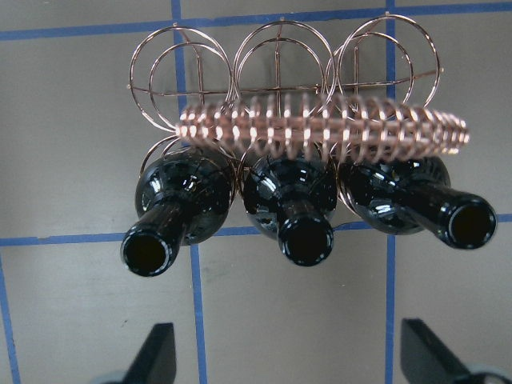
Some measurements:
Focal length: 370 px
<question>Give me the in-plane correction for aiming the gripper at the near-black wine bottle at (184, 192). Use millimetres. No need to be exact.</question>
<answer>left 62 mm, up 47 mm</answer>
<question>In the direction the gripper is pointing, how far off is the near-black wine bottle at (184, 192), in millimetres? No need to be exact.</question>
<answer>97 mm</answer>
